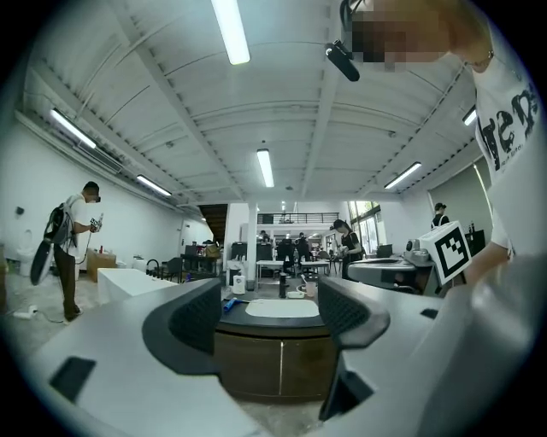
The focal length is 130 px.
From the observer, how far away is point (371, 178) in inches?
128.08

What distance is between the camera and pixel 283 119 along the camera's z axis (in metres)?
1.745

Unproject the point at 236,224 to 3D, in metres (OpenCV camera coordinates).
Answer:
(-1.495, 0.304, 5.078)

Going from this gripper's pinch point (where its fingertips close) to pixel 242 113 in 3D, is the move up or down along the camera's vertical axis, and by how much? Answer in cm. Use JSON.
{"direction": "up", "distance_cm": 160.9}

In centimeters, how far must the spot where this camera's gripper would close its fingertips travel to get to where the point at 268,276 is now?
442.9

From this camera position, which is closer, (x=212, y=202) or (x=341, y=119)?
(x=341, y=119)

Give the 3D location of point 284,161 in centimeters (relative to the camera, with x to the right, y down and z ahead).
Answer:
(23.9, -124.3, 279.6)

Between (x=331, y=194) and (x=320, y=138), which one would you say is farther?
(x=331, y=194)

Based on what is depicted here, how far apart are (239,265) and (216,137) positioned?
3040 millimetres

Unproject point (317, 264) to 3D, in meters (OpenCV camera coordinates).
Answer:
(1.256, 1.370, 3.484)

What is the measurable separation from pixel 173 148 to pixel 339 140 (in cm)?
331.5

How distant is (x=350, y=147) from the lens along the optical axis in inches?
87.02

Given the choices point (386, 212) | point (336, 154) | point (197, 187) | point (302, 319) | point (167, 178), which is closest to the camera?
point (302, 319)

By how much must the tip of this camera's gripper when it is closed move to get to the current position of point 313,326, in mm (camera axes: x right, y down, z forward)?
(182, 476, 387)

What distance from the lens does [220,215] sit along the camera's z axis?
5299mm

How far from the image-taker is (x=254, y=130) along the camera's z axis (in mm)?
1950

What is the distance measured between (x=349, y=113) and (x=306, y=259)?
3.799 meters

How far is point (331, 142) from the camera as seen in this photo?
2.181m

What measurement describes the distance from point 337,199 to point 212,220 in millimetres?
5169

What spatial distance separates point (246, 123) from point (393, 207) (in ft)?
21.467

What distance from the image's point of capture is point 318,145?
2041mm

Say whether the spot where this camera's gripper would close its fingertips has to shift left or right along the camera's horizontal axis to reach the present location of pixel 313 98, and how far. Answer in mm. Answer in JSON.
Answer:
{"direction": "right", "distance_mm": 536}

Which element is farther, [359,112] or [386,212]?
[386,212]

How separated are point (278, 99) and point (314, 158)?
4.281ft

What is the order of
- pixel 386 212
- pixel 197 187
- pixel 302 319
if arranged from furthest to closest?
1. pixel 386 212
2. pixel 197 187
3. pixel 302 319

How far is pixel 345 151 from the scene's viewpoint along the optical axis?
2.355 m

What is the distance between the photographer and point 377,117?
144.4 centimetres
